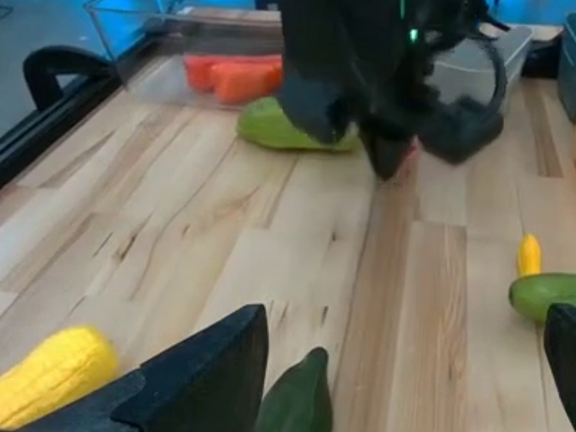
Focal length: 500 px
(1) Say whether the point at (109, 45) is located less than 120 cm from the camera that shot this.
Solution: Yes
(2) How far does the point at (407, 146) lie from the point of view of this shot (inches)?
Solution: Depth: 14.7 in.
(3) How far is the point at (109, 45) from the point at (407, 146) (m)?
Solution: The distance is about 0.394 m.
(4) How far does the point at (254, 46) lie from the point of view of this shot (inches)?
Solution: The point at (254, 46) sits about 26.3 in away.
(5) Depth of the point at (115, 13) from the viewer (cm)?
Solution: The depth is 56.7 cm.
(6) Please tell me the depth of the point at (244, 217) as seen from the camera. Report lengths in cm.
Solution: Depth: 41.5 cm.
